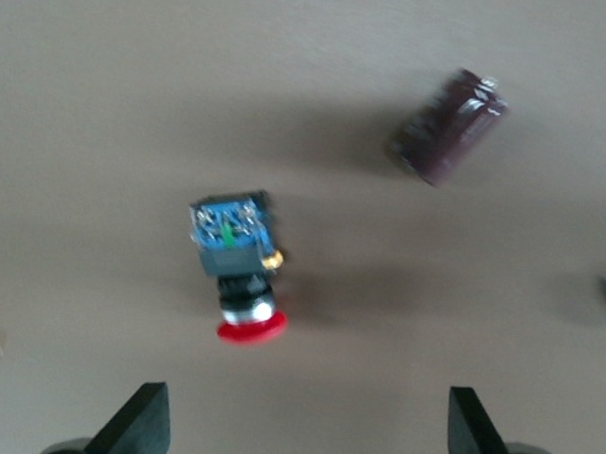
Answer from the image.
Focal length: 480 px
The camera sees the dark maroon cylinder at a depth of 0.220 meters.
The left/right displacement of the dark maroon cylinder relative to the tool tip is 0.068 meters right.
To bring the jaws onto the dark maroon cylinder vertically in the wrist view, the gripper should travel 0.105 meters up.
